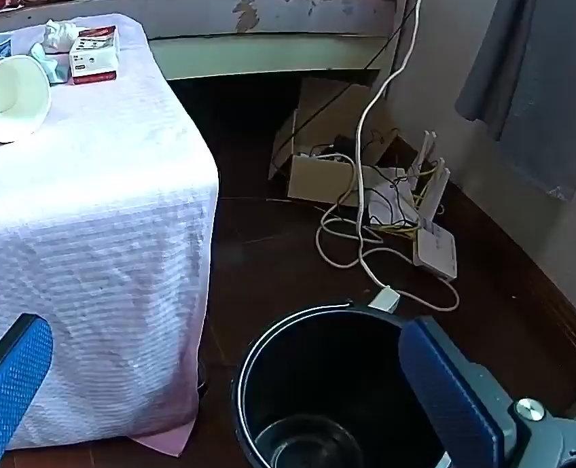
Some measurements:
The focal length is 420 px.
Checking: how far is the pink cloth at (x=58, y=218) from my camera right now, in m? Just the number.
0.25
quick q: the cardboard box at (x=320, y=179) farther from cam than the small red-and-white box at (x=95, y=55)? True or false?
True
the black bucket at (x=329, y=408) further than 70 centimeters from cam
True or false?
False
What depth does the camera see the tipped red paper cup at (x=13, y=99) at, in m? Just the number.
0.27
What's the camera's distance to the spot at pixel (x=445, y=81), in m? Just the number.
0.96
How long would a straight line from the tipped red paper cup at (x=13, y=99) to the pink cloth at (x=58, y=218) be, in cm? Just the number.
12
